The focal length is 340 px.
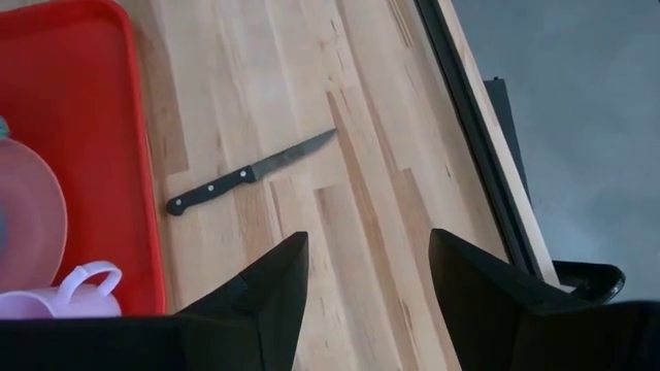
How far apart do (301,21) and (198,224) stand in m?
0.28

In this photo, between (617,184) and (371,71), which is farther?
(617,184)

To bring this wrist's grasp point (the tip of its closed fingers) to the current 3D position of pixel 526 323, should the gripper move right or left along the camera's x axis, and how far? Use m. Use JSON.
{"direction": "right", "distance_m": 0.023}

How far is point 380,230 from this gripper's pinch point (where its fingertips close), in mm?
265

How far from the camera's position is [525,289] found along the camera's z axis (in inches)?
2.58

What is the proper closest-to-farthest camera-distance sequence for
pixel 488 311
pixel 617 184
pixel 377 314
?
pixel 488 311, pixel 377 314, pixel 617 184

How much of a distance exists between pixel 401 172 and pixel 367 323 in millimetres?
168

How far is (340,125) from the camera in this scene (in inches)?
15.58

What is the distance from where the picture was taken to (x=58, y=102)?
41.1 centimetres

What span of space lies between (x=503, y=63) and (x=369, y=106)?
45.27 inches

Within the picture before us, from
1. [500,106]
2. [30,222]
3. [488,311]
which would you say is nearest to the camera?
[488,311]

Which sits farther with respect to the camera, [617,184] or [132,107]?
[617,184]

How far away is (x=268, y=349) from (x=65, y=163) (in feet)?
1.50

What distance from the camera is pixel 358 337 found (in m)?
0.35

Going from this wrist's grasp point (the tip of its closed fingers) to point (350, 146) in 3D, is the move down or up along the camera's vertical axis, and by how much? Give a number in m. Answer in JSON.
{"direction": "up", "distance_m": 0.065}

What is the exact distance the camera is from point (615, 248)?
1146 millimetres

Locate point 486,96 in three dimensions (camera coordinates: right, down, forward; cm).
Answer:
(17.7, -10.7, 39.2)

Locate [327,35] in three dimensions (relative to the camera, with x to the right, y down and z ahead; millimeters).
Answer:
(-11, -191, 420)

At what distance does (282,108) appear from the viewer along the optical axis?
40.3cm

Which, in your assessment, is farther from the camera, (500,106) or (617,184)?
(617,184)

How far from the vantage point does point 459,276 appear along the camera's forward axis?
3.23 inches

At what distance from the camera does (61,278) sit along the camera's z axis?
369mm

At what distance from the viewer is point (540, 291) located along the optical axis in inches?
2.54

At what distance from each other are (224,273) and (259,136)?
0.529 feet

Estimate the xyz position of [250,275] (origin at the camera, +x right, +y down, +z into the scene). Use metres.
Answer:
(-0.019, 0.020, 0.074)

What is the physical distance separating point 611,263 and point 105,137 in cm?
146.2

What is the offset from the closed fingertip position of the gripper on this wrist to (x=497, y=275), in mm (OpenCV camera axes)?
(24, 0, -38)
